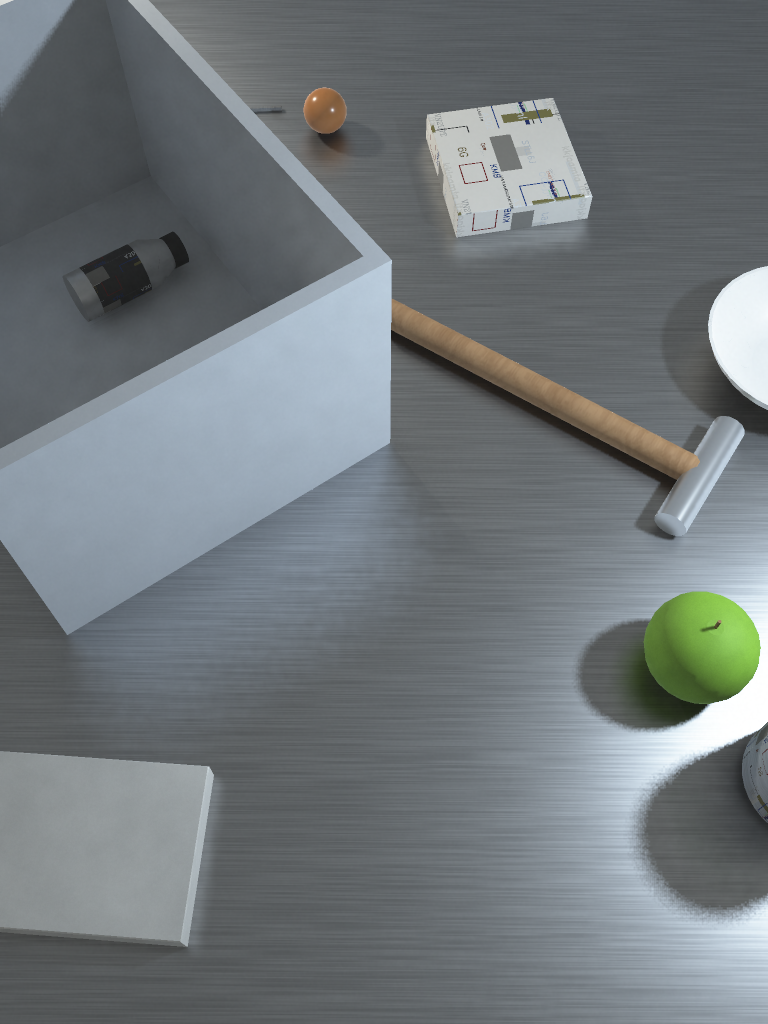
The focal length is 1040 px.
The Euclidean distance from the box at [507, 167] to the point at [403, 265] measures 14 cm.
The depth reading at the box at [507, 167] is 98 cm.
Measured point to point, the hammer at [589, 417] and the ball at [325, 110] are 42 cm apart.
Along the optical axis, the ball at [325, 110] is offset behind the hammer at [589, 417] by 16 cm.
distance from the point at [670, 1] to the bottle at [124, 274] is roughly 70 cm
